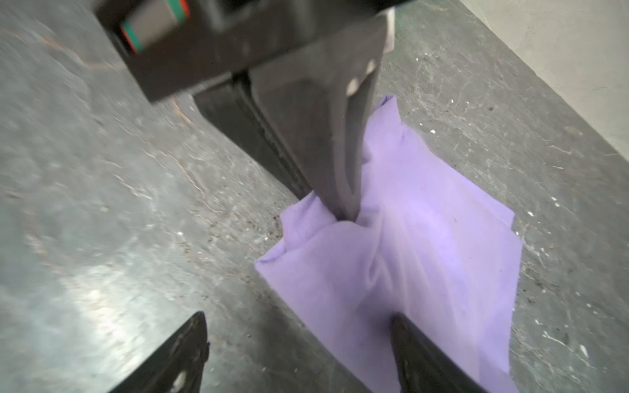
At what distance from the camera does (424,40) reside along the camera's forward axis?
1.060 ft

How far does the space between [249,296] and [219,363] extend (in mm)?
38

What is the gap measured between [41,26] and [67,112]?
0.09 metres

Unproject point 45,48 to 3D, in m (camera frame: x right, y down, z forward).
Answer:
(-0.212, -0.116, 0.183)

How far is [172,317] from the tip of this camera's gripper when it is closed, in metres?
0.09

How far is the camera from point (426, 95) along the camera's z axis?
0.28 m

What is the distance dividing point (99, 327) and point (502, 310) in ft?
0.98

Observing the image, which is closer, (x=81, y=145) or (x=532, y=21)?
(x=81, y=145)

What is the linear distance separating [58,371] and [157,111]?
0.17 metres

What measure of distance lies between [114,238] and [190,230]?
46 millimetres

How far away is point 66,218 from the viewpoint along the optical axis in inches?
5.68

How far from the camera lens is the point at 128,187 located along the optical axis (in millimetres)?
160

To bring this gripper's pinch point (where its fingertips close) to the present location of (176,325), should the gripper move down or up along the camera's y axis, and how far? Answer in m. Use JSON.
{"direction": "down", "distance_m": 0.025}

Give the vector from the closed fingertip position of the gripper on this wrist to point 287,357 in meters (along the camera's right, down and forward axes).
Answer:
(-0.007, 0.049, 0.050)

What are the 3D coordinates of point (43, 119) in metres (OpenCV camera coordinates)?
(-0.190, -0.054, 0.163)

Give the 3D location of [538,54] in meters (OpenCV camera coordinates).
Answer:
(0.411, -0.229, 0.380)

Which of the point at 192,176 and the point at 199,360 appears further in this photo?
the point at 192,176

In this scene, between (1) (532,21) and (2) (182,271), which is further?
(1) (532,21)

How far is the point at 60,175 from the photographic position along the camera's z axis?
0.500ft

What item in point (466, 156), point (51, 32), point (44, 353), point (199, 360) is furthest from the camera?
point (466, 156)

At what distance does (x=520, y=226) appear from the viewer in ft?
0.77

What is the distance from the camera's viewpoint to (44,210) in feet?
0.47

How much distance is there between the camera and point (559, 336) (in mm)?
199

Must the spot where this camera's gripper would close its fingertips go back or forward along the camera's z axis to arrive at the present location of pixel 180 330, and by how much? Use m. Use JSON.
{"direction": "back", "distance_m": 0.019}

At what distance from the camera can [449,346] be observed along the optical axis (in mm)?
144

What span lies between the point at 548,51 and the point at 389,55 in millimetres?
316

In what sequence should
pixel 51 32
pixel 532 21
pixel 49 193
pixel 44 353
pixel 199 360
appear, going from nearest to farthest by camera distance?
pixel 199 360 < pixel 44 353 < pixel 49 193 < pixel 51 32 < pixel 532 21
